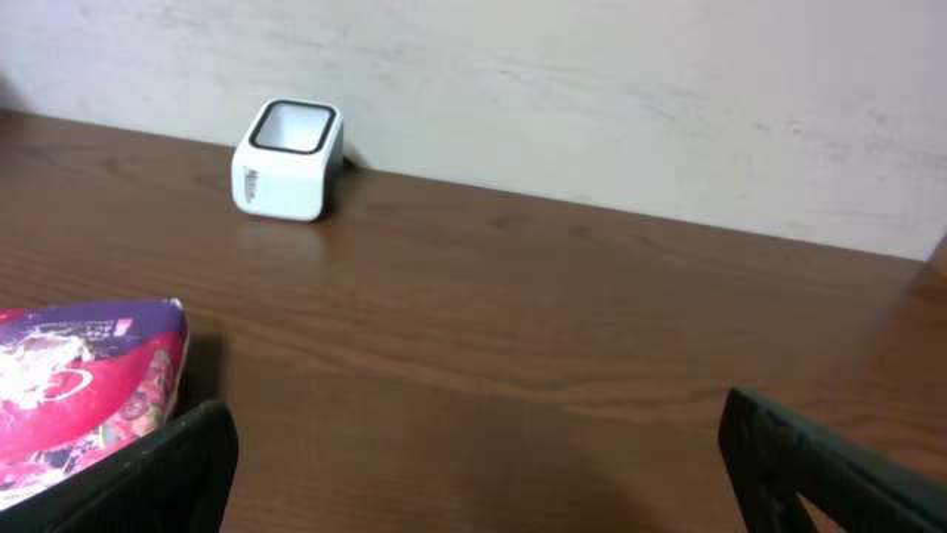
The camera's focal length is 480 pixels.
> How far to the side of the end effector does the scanner at (287, 160) lie (centimeters)? Count right as positive.
-17.4
> Should the TCP slide left or right to align with the packet at (82, 393)?
left
> Along the approach direction, how far must the gripper still advance to reach the packet at (82, 393) (centimeters)?
9.3
